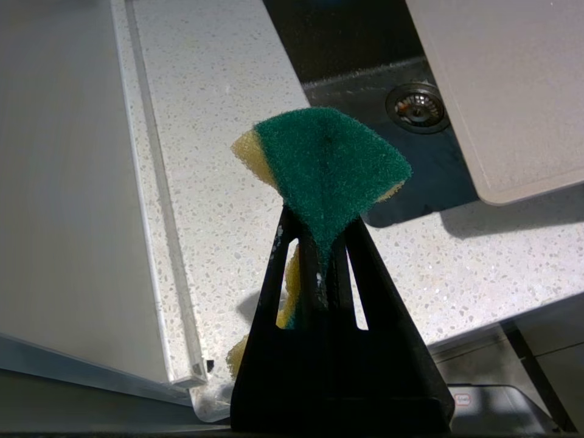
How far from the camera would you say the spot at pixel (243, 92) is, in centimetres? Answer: ~41.3 centimetres
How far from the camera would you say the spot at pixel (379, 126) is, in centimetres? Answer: ~68.2 centimetres
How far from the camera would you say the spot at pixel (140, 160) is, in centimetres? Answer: ~36.3 centimetres
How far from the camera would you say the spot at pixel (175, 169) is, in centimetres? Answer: ~36.7 centimetres
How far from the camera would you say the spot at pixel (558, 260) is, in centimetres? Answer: ~31.2 centimetres
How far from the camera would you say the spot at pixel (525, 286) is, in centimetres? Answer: ~30.2 centimetres
